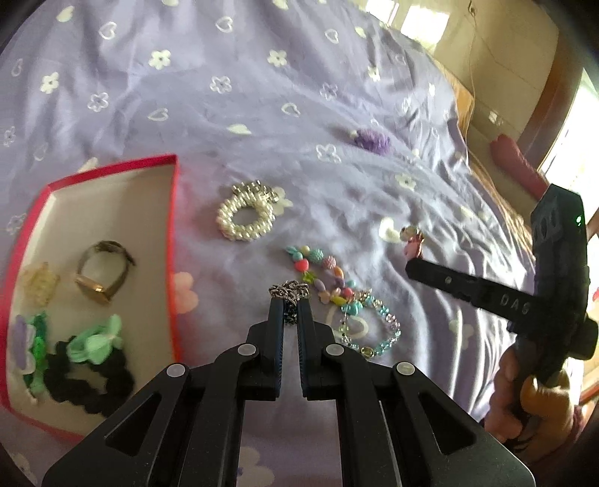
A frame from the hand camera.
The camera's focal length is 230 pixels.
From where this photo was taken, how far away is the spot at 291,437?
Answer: About 4.5 in
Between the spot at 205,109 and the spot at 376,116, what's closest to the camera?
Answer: The spot at 205,109
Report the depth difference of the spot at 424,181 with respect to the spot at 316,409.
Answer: About 9.7 in
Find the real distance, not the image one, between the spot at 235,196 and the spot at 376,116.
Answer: About 19.1 in
